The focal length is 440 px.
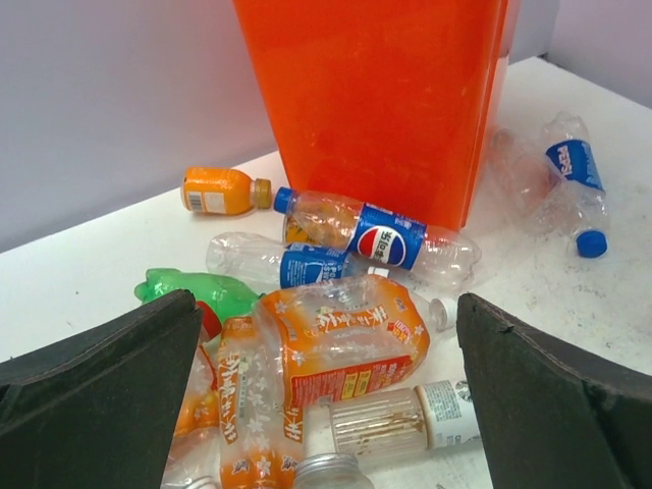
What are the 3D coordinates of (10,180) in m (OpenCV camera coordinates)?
(-0.423, -0.085, 0.600)

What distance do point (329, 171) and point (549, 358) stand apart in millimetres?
459

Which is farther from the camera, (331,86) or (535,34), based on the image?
(535,34)

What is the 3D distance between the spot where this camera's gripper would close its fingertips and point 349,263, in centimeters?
32.4

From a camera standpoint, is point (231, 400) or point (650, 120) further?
point (650, 120)

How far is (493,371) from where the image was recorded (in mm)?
111

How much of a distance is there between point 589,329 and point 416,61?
1.045 ft

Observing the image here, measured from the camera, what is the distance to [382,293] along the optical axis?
1.373 ft

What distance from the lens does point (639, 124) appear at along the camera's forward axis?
2.185 ft

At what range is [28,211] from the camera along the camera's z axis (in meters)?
0.64

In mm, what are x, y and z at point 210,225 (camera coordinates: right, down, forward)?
(-162, -26, 628)

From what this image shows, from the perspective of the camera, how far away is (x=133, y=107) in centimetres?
61.4

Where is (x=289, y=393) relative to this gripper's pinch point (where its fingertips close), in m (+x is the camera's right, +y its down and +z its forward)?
(-0.029, 0.105, 0.214)

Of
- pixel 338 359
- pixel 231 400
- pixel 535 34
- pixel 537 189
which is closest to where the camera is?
pixel 338 359

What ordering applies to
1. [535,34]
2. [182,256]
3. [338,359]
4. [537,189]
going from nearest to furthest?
[338,359] → [537,189] → [182,256] → [535,34]

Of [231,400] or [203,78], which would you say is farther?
[203,78]

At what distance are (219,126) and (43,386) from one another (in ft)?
2.16

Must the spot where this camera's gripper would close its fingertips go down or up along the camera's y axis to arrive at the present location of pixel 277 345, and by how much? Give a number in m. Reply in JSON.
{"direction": "down", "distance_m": 0.065}

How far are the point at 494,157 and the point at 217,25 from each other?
0.42 m

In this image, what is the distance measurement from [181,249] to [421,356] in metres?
0.36

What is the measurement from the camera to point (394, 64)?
0.39 m

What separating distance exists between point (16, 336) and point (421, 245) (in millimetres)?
489

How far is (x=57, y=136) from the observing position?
0.59 meters

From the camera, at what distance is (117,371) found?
0.10 m

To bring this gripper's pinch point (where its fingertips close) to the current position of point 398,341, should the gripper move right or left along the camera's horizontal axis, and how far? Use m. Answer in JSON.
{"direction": "right", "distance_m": 0.065}

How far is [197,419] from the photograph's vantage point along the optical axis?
1.272 ft

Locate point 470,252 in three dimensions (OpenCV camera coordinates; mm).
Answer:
(157, 8, 473)
